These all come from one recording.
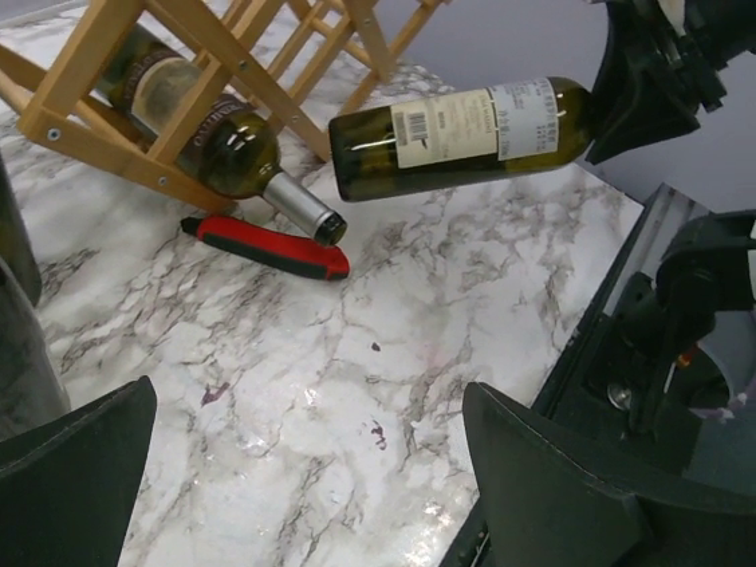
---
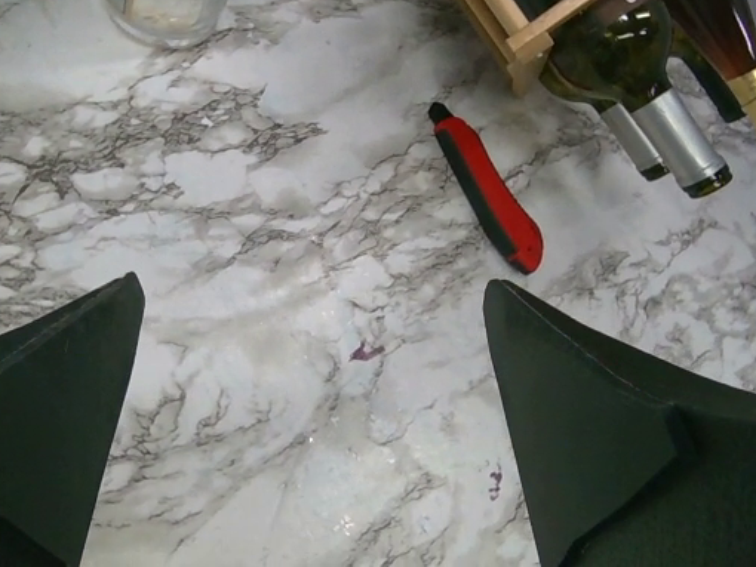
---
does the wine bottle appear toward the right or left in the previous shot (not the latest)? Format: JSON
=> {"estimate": "right"}
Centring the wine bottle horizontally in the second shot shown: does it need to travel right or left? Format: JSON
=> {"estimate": "left"}
